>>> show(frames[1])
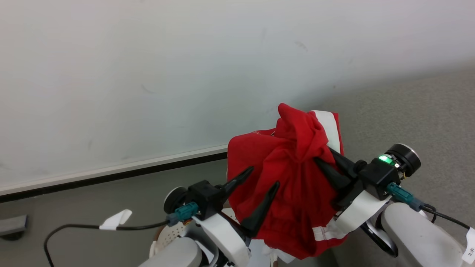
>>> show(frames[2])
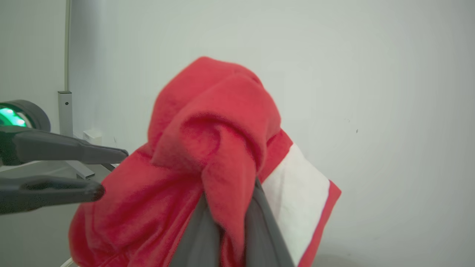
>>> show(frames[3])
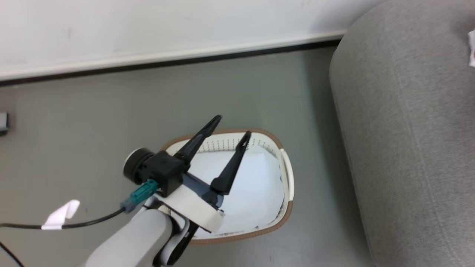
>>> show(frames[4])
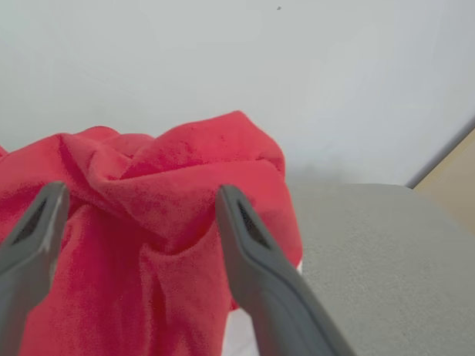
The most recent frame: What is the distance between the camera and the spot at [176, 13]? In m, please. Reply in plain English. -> Its depth is about 0.407 m.
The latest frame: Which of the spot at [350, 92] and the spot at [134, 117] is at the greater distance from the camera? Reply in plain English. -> The spot at [350, 92].
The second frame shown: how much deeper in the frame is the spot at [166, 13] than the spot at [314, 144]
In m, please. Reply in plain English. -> Roughly 0.125 m farther from the camera.
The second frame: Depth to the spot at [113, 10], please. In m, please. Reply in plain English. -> Its depth is about 0.654 m.
